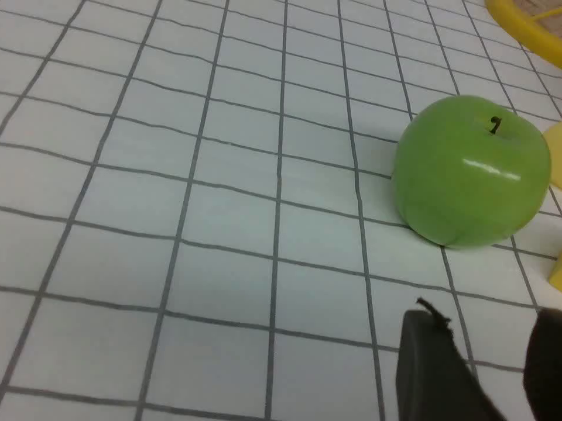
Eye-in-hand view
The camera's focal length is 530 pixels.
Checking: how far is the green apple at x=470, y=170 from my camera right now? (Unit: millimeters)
251 millimeters
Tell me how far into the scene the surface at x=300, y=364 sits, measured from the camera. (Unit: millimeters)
217 millimeters
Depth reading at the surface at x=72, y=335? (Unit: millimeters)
200 millimeters
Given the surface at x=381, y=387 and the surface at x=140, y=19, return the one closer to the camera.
the surface at x=381, y=387
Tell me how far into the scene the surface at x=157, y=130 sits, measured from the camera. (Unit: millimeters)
291 millimeters
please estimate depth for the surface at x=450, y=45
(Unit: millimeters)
477 millimeters
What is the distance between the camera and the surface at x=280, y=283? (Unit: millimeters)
243 millimeters
